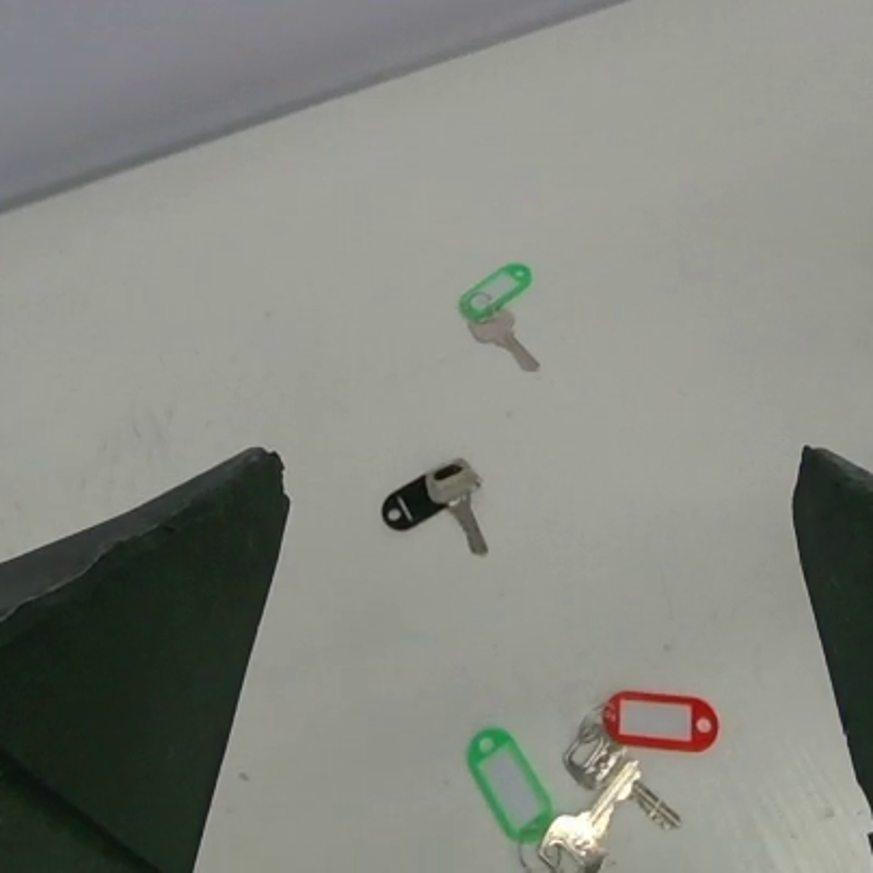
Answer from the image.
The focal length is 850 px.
Which way should the camera pan to bring the red tag seen at (638, 720) to the centre of the view, left or right?
Answer:
right
If the camera turned toward the red tag seen at (638, 720) and badly overshot, from which edge of the view would the red tag seen at (638, 720) leave, left or right?
Answer:
left
